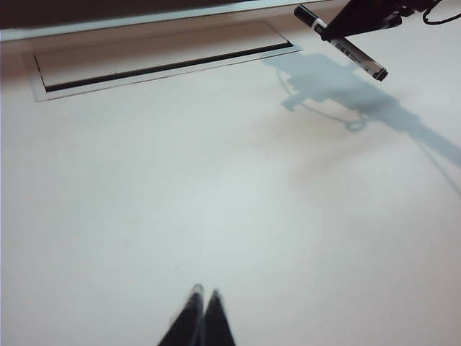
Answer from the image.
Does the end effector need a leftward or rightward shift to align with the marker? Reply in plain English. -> Going by the photo, right.
